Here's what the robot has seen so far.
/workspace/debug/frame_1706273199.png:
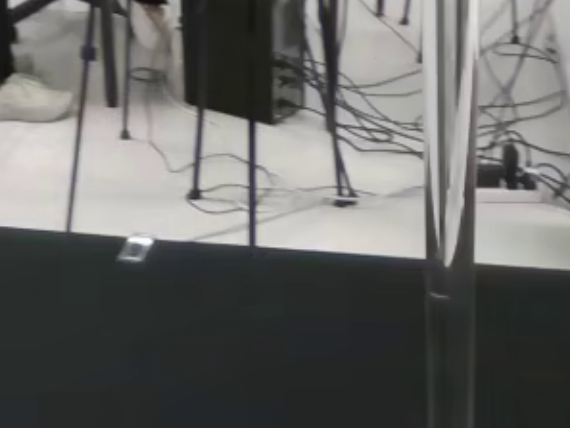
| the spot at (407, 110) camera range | 3.32 m |
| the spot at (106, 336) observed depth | 0.82 m |
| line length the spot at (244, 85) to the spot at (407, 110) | 0.50 m |
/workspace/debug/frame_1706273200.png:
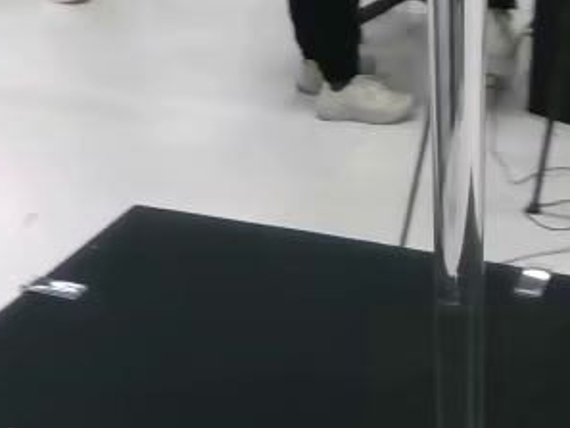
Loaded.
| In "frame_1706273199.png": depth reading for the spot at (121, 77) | 3.43 m |
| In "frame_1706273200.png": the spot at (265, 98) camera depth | 3.33 m |
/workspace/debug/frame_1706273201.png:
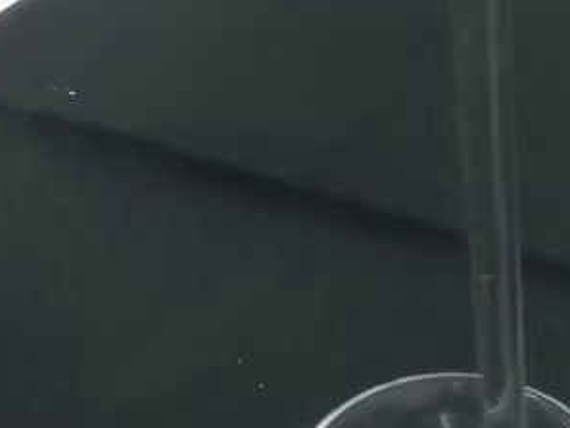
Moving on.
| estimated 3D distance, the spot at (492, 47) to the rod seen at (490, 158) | 0.09 m |
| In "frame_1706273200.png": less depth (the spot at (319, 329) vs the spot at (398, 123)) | the spot at (319, 329) |
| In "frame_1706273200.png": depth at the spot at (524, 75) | 3.44 m |
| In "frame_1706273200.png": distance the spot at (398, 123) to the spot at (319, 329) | 2.37 m |
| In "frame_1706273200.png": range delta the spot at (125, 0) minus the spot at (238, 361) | 3.48 m |
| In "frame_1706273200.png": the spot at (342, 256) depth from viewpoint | 0.90 m |
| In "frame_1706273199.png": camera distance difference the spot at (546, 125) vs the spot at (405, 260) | 2.26 m |
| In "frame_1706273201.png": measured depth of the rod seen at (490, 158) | 0.49 m |
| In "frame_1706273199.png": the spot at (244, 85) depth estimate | 3.11 m |
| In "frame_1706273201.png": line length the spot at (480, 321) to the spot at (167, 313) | 0.11 m |
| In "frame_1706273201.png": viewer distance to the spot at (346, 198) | 0.48 m |
